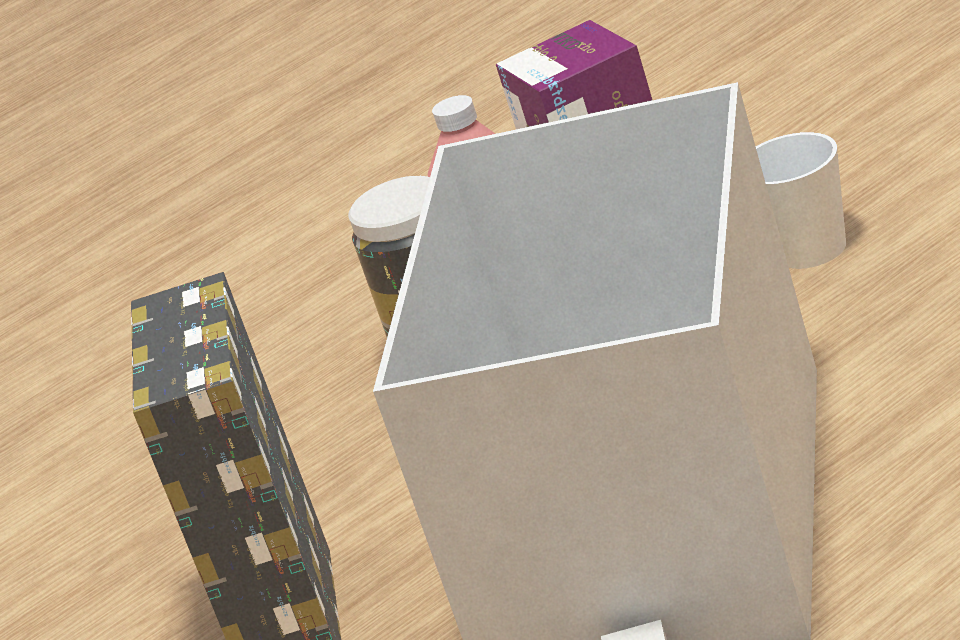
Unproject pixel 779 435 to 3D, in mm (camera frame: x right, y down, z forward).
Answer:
(178, 69, 1731)

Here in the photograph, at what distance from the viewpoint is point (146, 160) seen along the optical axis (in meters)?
2.579

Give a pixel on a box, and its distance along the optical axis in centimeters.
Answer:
[229,466], 172.7 centimeters

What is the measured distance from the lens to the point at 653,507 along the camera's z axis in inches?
65.29

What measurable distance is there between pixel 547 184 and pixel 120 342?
0.519 meters

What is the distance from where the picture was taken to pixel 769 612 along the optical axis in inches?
66.41

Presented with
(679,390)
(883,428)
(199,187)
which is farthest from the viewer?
(199,187)

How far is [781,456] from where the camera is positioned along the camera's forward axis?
5.651 ft

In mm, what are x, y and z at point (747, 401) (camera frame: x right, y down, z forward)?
(150, 46, 1638)

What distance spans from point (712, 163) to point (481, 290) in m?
0.174

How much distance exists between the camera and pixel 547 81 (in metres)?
1.983

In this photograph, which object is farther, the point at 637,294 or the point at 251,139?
the point at 251,139

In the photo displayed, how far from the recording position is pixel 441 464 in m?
1.659

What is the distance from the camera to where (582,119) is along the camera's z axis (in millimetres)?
1868

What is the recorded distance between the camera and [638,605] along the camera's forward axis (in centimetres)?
169.5

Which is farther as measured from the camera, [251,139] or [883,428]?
[251,139]

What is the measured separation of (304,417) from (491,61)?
556 mm

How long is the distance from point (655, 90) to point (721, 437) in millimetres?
811
